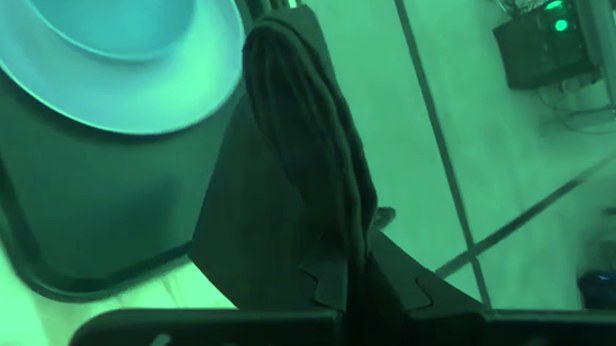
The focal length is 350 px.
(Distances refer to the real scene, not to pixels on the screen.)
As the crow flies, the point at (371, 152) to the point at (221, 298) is one hundred forty-three centimetres.
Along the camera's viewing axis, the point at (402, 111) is one hundred ninety-two centimetres out.
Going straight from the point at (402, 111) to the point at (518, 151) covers one hundred fifteen centimetres.
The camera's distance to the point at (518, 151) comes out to two hundred forty-five centimetres.
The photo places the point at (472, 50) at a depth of two hundred thirty-four centimetres.
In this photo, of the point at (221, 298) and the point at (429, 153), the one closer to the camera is the point at (221, 298).
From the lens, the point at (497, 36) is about two hundred fifty-one centimetres away.
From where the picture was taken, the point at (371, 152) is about one hundred seventy-six centimetres away.
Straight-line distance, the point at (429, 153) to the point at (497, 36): one hundred twenty-five centimetres.
